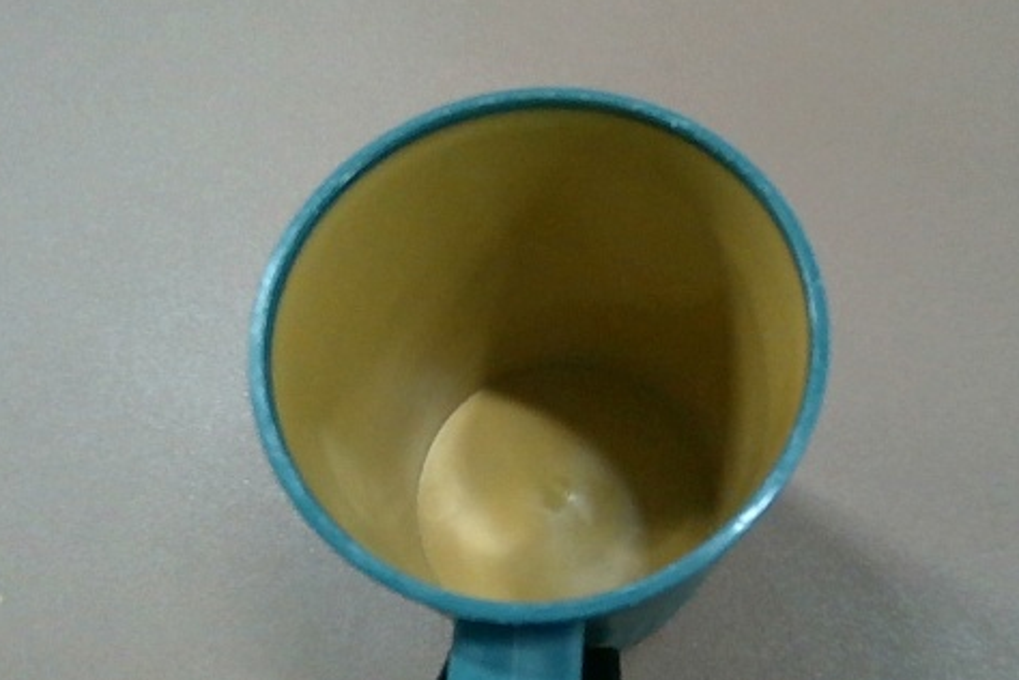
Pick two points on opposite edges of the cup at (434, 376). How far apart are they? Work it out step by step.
Physical span: about 7.3 cm
Edges: (268, 269), (716, 559)
Span in pixels = sqrt((716 - 268)^2 + (559 - 269)^2) = 534 px
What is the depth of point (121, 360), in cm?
24.7
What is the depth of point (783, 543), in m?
0.20
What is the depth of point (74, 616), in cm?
21.4
